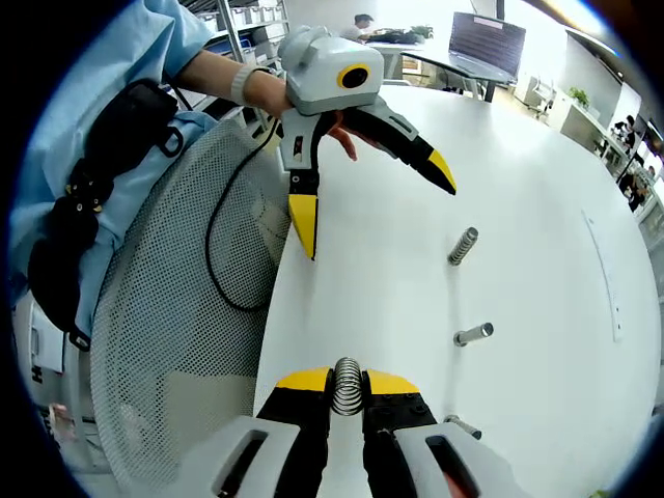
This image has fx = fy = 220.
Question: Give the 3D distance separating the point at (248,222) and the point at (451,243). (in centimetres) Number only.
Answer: 25.3

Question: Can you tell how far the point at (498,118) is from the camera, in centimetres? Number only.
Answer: 39.0

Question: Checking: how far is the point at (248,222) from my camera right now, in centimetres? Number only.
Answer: 25.7

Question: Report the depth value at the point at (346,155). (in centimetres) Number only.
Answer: 33.0

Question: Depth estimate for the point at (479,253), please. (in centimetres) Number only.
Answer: 23.1

